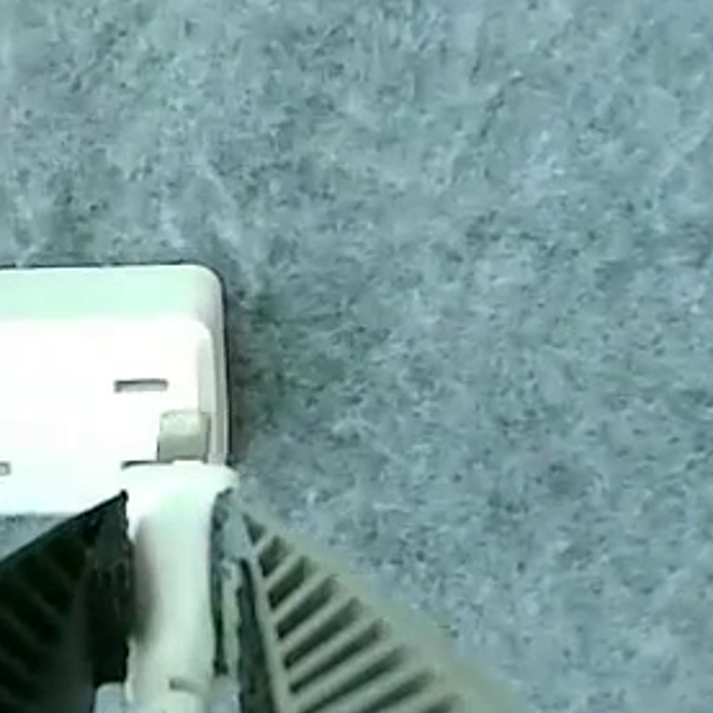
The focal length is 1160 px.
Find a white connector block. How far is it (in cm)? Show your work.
Position in the image: (9, 395)
Edge pixels: (11, 272), (23, 514)
Apparent span = √((23 - 11)² + (514 - 272)²) = 242 px
True span ≈ 3.3 cm
Distance from the camera = focal length · true span / apparent span = 1160 · 3.3 / 242 = 15.8 cm
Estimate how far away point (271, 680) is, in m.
0.10
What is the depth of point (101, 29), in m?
0.15
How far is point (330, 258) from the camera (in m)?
0.16
